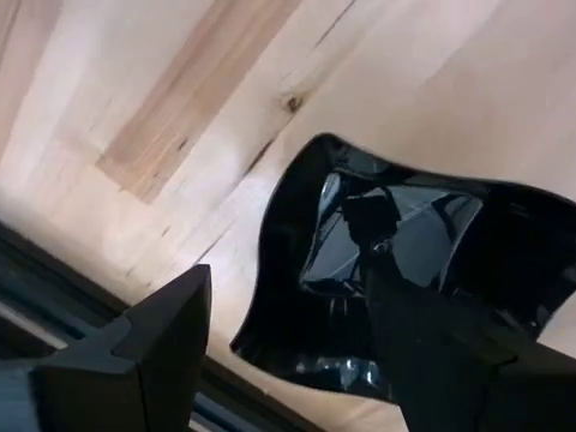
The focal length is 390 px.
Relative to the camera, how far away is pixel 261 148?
152mm

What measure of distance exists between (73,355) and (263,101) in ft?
0.365

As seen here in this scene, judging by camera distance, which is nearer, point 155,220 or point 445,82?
point 445,82

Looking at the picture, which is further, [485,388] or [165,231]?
[165,231]

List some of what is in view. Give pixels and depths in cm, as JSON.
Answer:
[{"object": "black plate", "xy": [438, 259], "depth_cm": 14.5}]

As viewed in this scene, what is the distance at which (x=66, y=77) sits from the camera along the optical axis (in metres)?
0.144

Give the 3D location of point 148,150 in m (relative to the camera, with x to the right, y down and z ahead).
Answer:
(-0.057, -0.027, 0.156)

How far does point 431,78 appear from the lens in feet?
0.448

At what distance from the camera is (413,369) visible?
83 mm

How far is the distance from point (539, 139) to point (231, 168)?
114mm

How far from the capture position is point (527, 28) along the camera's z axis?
12.8 cm

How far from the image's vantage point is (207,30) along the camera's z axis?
13.3cm

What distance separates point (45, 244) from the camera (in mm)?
178

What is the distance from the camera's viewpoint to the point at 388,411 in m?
0.212

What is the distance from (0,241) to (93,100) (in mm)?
86

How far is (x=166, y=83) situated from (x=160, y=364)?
0.368 feet

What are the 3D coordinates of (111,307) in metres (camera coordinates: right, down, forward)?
(-0.088, 0.045, 0.186)
